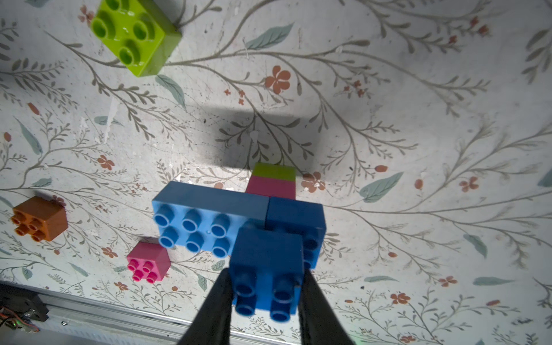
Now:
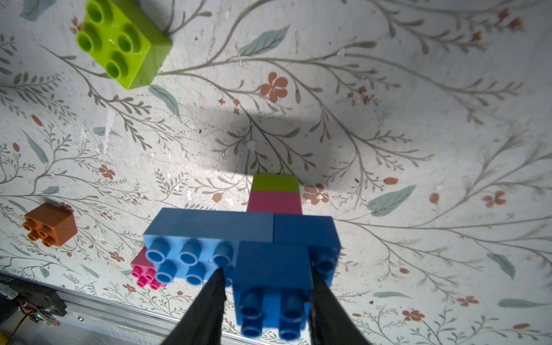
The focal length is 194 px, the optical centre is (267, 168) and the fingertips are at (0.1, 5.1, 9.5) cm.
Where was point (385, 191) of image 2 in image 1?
[376, 178]
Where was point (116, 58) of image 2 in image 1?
[130, 45]
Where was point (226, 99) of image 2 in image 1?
[232, 90]
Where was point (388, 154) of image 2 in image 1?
[379, 143]
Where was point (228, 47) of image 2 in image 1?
[236, 40]
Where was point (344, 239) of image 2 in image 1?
[338, 225]
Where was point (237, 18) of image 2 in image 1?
[245, 14]
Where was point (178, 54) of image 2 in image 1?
[187, 45]
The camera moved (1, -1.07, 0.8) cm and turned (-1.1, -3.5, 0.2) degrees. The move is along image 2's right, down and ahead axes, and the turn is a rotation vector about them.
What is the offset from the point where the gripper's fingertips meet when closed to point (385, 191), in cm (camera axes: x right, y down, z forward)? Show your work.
Same point in image 1: (376, 178)
Lens distortion: small
Without the rotation = (376, 178) rotated by (1.1, 3.5, -0.2) degrees = (392, 174)
Disparity in y = 174 − 191 = -17 px
Pixels from centre = 174 − 168 = 6 px
Depth = (focal length × move down − pixels from centre × move ahead) ÷ disparity = (194 × (-1.07) − 6 × 0.8) ÷ (-17) = (-207.58 − 4.8) ÷ (-17) = -212.38 ÷ (-17) = 12.5 cm
Right of the camera = (x − centre x) × depth ÷ focal length = (385 − 267) × 12.5 ÷ 194 = 7.6 cm
Down from the camera = (y − centre y) × depth ÷ focal length = (191 − 168) × 12.5 ÷ 194 = 1.5 cm
Offset = (right, down, depth) − fingertips = (7.6, 1.5, 12.5) − (0.1, 5.1, 9.5) = (7.5, -3.6, 3.0) cm
Is that point where the fingertips would close? no
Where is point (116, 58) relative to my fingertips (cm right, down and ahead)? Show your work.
Same point in image 1: (130, 45)
Lens distortion: small
Without the rotation = (130, 45) rotated by (1.1, 3.5, -0.2) degrees = (145, 45)
Disparity in x = 145 − 116 = 29 px
Pixels from centre = 145 − 267 = -122 px
Depth = (focal length × move right − pixels from centre × move ahead) ÷ disparity = (194 × 1 − (-122) × 0.8) ÷ 29 = (194 − (-97.6)) ÷ 29 = 291.6 ÷ 29 = 10.1 cm
Right of the camera ≈ -7.9 cm
Down from the camera ≈ -5.4 cm
Offset = (right, down, depth) − fingertips = (-7.9, -5.4, 10.1) − (0.1, 5.1, 9.5) = (-8.0, -10.5, 0.6) cm
Is that point where the fingertips would close? no
